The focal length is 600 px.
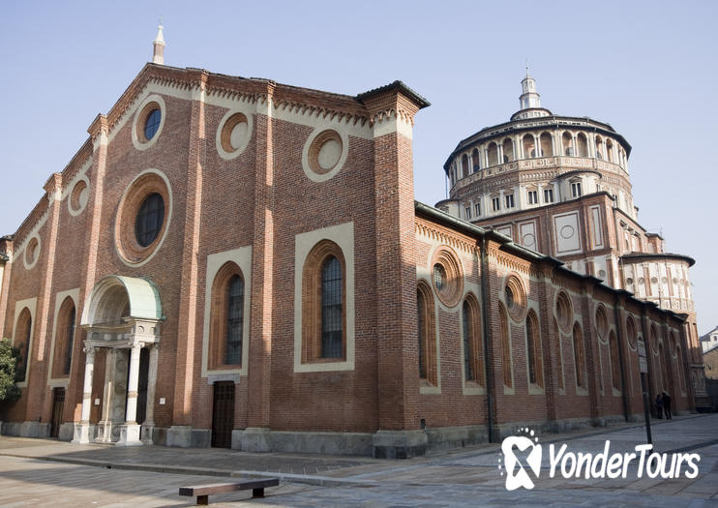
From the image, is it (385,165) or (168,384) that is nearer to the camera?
(385,165)

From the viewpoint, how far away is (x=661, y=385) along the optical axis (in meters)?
36.1

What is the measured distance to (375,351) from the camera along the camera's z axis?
1524cm

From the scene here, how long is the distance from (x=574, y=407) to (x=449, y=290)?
389 inches

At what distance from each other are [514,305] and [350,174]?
29.0 feet

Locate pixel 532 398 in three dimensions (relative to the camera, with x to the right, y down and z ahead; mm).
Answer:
(6183, 5133, 21438)

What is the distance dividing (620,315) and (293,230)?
814 inches

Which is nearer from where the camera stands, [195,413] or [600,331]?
[195,413]

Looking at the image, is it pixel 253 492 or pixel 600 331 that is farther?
pixel 600 331

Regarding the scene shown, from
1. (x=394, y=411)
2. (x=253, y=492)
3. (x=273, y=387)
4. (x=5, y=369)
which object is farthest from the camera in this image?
(x=5, y=369)

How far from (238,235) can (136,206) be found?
7.01 m

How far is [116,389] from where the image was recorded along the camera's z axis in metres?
21.7

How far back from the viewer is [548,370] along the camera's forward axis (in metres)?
22.6

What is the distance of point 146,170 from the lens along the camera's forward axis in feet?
75.9

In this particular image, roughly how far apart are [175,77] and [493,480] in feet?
61.6

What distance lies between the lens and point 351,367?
51.3 feet

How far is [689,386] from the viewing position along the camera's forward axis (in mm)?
41938

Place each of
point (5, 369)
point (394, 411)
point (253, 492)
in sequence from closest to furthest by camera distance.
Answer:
point (253, 492), point (394, 411), point (5, 369)

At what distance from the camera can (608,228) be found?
39.4 metres

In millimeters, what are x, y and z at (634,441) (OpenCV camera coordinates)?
(7565, 5158, 16547)

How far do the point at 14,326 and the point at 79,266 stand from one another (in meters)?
6.02

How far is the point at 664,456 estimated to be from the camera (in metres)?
12.3

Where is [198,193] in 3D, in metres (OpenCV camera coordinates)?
(-5.49, -2.09, 20.62)
